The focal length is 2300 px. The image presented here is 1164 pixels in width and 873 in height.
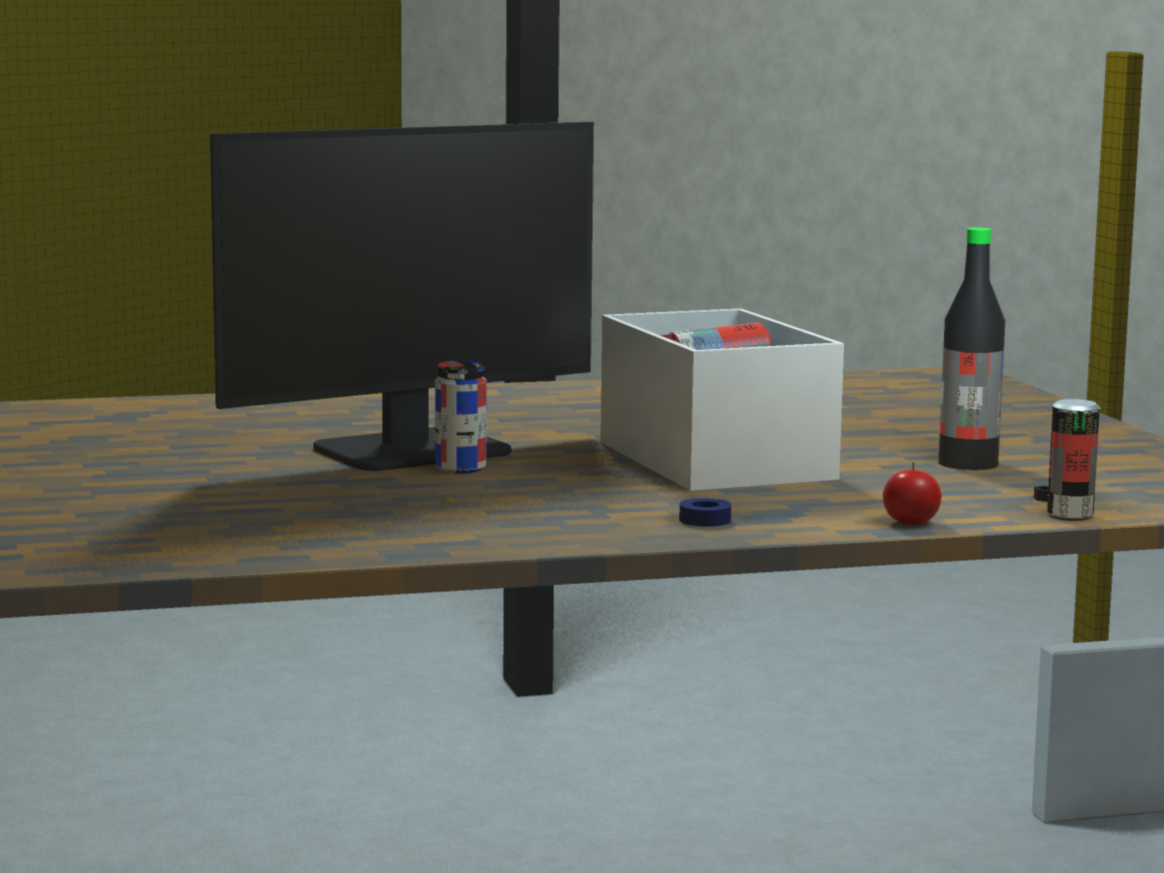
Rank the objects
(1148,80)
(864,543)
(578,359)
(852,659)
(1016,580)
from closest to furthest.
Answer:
(864,543) → (578,359) → (852,659) → (1016,580) → (1148,80)

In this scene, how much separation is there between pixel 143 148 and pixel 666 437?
4181 millimetres

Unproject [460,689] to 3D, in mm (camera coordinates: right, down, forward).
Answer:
(-249, 518, 4714)

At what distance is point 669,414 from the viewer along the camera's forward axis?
2818 millimetres

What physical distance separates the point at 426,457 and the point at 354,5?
15.398 ft

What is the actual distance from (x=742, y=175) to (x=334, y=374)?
13.454ft

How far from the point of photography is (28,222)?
6.38 meters

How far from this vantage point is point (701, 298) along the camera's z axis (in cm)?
700.8

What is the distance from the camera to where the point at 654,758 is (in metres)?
4.32

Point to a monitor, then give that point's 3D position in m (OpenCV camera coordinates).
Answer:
(399, 268), at (-0.232, -0.213, 2.913)

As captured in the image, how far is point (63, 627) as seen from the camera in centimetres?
511.7

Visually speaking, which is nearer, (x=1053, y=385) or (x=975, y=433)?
(x=975, y=433)

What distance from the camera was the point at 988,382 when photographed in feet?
9.46

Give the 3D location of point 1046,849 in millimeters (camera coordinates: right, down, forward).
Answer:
(786, 699, 3895)

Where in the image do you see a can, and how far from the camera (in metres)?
[1073, 460], 2.625 metres

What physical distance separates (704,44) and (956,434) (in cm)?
412.9

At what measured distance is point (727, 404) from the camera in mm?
2768

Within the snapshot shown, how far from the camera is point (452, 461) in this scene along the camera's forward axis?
2840mm

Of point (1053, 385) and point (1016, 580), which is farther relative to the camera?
point (1053, 385)
